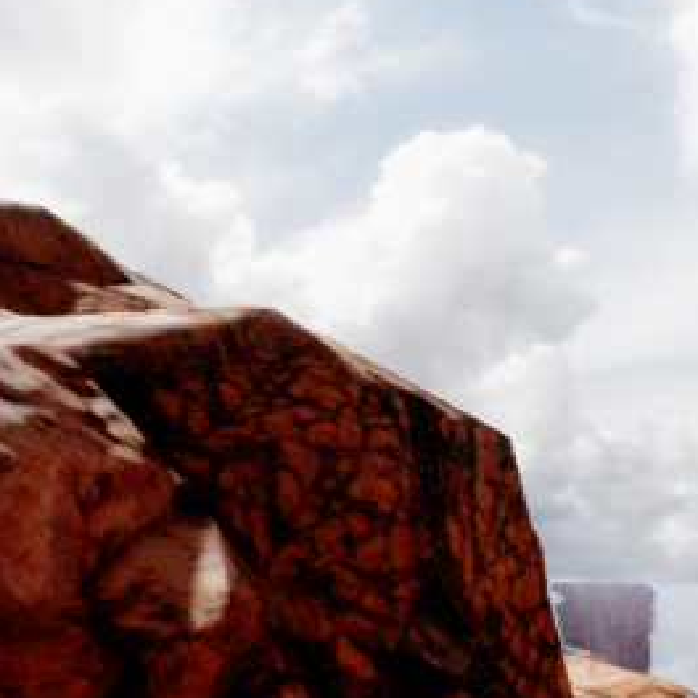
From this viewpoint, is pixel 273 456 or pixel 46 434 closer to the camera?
pixel 46 434

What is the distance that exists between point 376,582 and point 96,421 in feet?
9.25

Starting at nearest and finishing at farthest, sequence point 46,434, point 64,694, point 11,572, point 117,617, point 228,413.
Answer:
point 64,694 → point 11,572 → point 117,617 → point 46,434 → point 228,413

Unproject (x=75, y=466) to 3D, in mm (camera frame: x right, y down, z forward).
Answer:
(-1873, 811, 5494)

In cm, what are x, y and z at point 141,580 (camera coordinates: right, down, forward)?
(-144, 161, 560)

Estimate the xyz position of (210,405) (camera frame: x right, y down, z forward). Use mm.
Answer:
(-1366, 566, 7991)

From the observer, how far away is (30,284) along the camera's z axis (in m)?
21.3

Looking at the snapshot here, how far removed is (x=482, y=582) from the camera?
10.6 meters

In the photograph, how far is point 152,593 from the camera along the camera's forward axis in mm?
5469

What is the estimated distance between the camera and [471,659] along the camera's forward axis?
7.48 meters

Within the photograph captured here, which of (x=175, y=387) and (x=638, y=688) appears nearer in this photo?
(x=175, y=387)

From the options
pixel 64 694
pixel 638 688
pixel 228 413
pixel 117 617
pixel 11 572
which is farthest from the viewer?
pixel 638 688

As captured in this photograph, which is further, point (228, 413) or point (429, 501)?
point (429, 501)

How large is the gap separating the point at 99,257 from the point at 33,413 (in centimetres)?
2102

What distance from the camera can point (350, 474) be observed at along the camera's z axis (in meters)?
8.16

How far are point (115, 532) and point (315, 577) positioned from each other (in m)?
1.96

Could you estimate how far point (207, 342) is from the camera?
347 inches

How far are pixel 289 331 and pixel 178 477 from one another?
10.3ft

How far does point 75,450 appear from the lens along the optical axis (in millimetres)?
5708

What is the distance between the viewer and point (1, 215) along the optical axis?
2331 cm

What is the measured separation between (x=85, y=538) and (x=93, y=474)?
1.46 feet

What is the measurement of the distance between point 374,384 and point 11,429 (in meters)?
4.96

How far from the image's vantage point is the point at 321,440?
8242 mm
